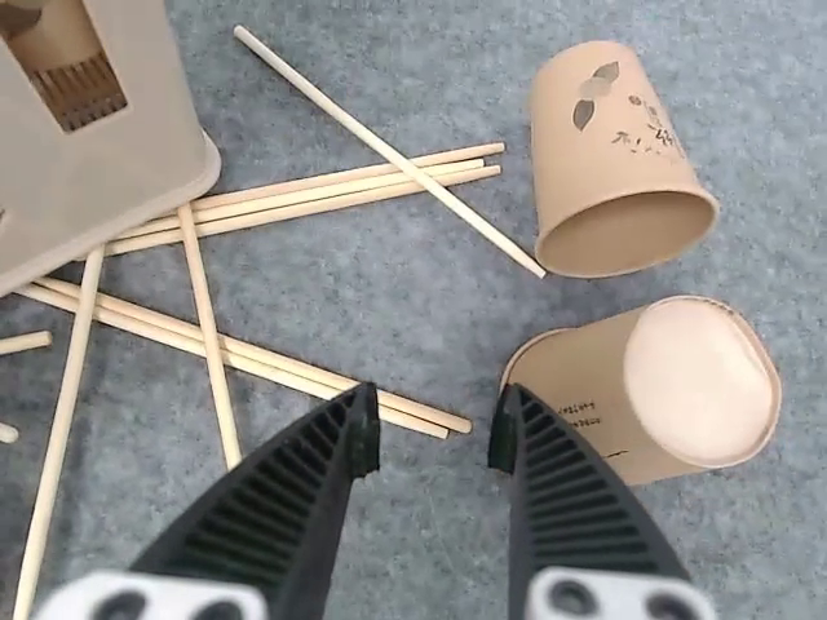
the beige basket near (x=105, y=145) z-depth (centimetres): 19.1
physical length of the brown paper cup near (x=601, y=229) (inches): 4.0
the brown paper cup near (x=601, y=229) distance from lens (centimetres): 28.1
